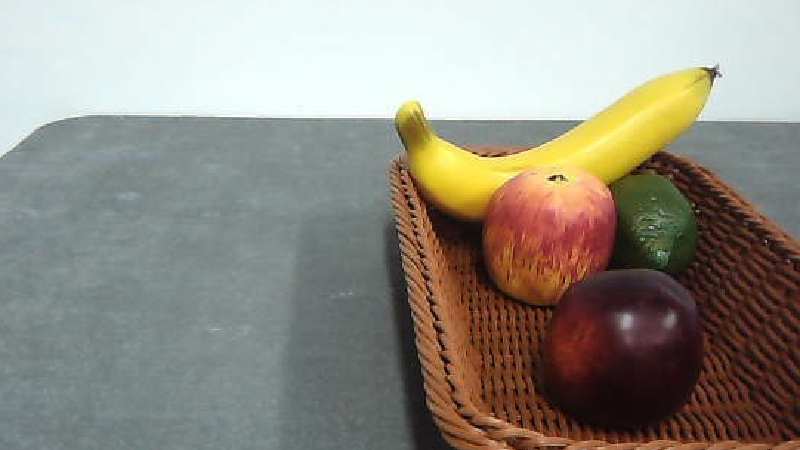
Prompt: For a 3 cm opening, is the red-and-yellow apple at 549,233 narrow enough? Reply YES or NO.
Response: NO

Prompt: I'd like to know the distance between the dark green fruit at 655,222 and the brown wicker basket at 444,333.
Response: 17.7 cm

Prompt: What depth does the camera see the dark green fruit at 655,222 at?
Response: 36.4 cm

